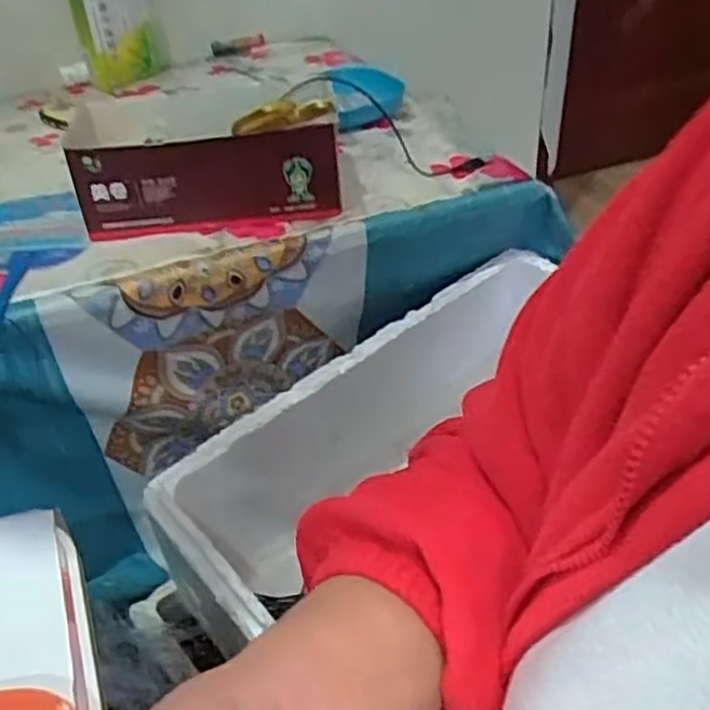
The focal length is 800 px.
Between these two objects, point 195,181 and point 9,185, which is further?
point 9,185

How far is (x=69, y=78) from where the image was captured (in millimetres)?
1074

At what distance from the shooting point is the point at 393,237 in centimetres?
81.0

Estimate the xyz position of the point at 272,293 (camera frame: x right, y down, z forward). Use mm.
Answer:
(-81, -60, 784)

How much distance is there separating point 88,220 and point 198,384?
0.642ft

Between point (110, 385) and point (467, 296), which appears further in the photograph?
point (467, 296)

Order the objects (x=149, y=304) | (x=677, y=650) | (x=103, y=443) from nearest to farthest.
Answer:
(x=677, y=650)
(x=149, y=304)
(x=103, y=443)

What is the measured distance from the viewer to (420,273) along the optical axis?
86.1 centimetres

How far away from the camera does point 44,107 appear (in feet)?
3.359

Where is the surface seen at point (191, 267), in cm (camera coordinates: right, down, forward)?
(-15.2, -8.1, 74.4)

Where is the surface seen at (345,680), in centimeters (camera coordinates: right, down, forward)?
(-0.4, 11.8, 28.2)

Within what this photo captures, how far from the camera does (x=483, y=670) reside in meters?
0.306

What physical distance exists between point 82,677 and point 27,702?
1.47 inches

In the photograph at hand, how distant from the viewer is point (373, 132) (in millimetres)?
944

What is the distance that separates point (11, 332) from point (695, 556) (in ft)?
2.026

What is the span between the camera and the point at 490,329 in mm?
899

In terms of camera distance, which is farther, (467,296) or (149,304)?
(467,296)

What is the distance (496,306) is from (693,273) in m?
0.648

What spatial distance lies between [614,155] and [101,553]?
158.5cm

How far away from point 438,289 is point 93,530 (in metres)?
0.471

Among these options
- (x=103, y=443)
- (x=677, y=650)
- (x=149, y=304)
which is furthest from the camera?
(x=103, y=443)

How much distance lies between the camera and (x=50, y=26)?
0.991m

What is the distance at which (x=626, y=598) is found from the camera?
0.793ft
